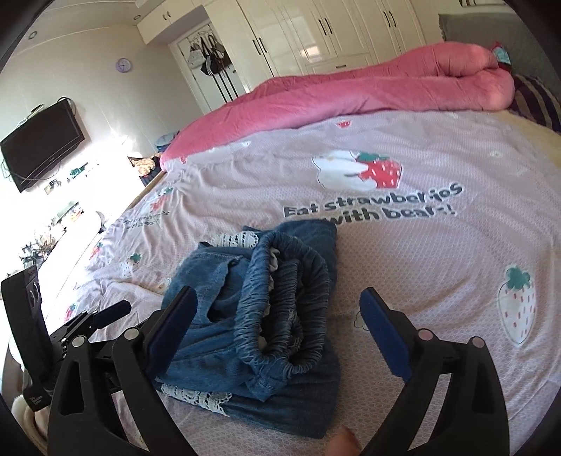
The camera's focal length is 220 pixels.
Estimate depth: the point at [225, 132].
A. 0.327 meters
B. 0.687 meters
B. 0.687 meters
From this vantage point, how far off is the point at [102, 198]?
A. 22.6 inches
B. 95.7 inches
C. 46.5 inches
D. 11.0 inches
C. 46.5 inches
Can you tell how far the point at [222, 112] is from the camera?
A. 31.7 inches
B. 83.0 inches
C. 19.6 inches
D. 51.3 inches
A. 31.7 inches
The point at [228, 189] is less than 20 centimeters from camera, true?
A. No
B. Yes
A. No
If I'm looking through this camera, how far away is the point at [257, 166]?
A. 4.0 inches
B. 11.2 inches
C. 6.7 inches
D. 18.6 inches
D. 18.6 inches
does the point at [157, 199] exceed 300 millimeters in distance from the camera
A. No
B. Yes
B. Yes
